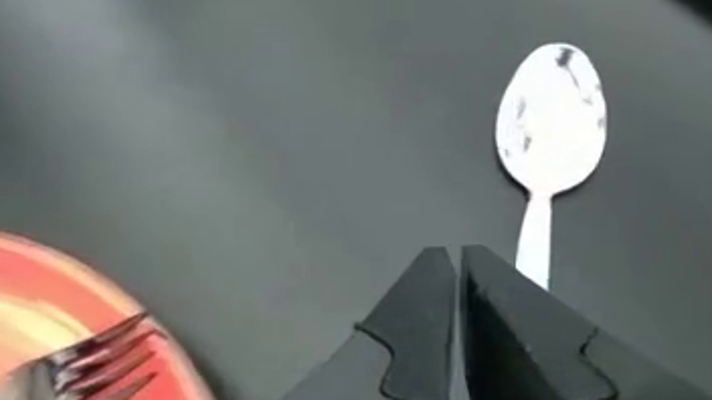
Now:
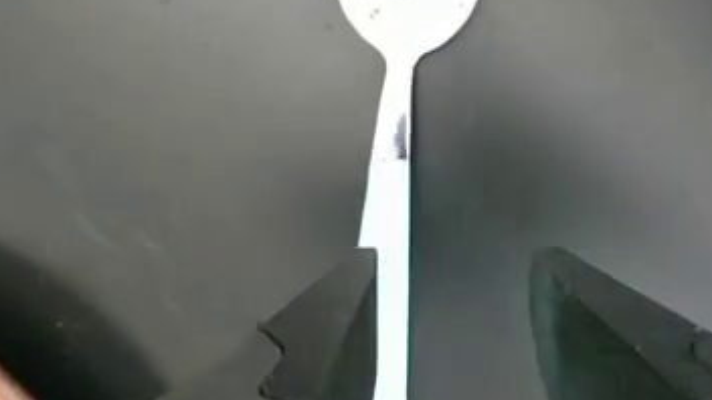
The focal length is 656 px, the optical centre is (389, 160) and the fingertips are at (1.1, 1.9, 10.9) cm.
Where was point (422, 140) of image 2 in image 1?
[554, 254]
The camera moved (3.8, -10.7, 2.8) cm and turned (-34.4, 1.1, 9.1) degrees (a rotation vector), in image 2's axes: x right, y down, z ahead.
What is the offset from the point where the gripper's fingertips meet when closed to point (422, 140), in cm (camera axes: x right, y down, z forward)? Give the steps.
Same point in image 1: (554, 254)
Lens distortion: small
Corrected for the turn = (554, 254) rotated by (34.4, -1.1, -9.1) degrees = (538, -193)
Shift in y = -193 − 140 = -333 px
Pixels from centre = -193 − 160 = -353 px
Depth = (focal length × move down − pixels from centre × move ahead) / shift = (656 × (-10.7) − (-353) × 2.8) / (-333) = (-7019.2 − (-988.4)) / (-333) = -6030.8 / (-333) = 18.1 cm
Right of the camera = (x − centre x) × depth / focal length = (422 − 389) × 18.1 / 656 = 0.9 cm
Down from the camera = (y − centre y) × depth / focal length = (140 − 160) × 18.1 / 656 = -0.6 cm
From the fingertips = (right, down, depth) − fingertips = (0.9, -0.6, 18.1) − (1.1, 1.9, 10.9) = (-0.2, -2.5, 7.2) cm
If I closed now, would that point be between the fingertips? no
